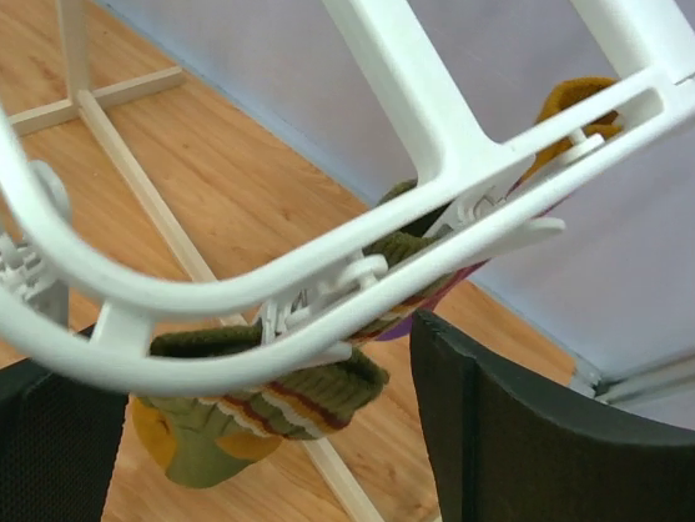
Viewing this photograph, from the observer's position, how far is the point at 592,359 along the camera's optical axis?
712mm

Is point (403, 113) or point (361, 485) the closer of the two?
point (403, 113)

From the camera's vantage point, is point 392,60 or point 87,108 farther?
point 87,108

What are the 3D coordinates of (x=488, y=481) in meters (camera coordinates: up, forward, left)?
(-0.036, 0.091, -0.023)

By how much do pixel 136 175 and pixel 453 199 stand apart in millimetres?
504

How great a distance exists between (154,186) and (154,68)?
0.19 meters

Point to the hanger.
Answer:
[409, 83]

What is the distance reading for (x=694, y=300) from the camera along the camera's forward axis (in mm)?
587

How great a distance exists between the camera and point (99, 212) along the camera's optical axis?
56.1 cm

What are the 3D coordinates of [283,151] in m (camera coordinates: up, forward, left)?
(0.142, 0.690, 0.083)

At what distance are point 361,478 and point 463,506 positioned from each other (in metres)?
0.46

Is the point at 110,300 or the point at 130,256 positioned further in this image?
the point at 130,256

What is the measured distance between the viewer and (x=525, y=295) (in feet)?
2.29

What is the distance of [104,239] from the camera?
1.802ft

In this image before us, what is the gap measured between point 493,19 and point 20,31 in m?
0.56

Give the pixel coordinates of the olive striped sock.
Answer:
[272,401]

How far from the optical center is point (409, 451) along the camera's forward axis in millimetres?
567

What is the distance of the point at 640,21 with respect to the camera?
0.16m

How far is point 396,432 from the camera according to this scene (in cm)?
57.0
